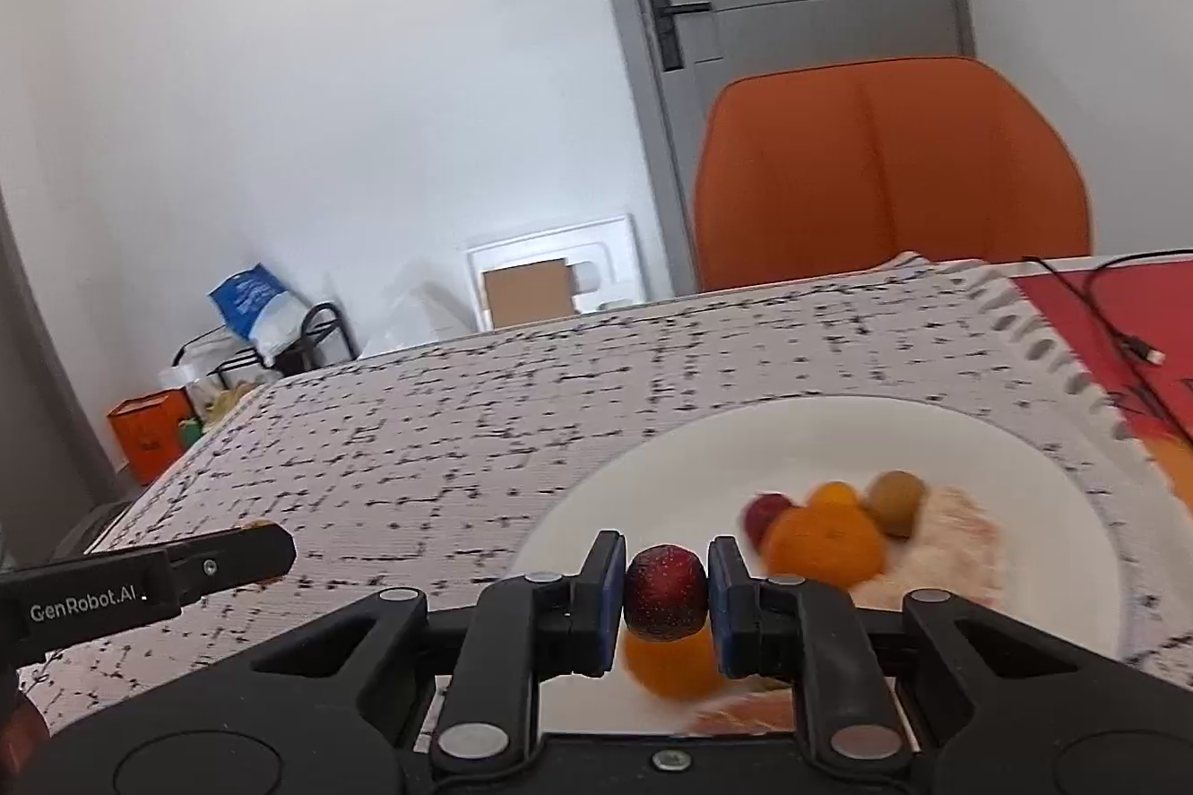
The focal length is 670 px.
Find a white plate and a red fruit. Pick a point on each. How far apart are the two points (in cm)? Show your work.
White plate: pixel (679, 490), depth: about 27.5 cm
Red fruit: pixel (664, 587), depth: about 11.7 cm
Difference across the image: about 0.8 cm
Depth difference = 27.5 - 11.7 = 15.8 cm
Straight-line distance = sqrt(difference across the image^2 + depth difference^2) = sqrt(0.8^2 + 15.8^2) = 15.8 cm
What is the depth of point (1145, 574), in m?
0.197
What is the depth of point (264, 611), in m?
0.279
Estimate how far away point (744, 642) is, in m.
0.092
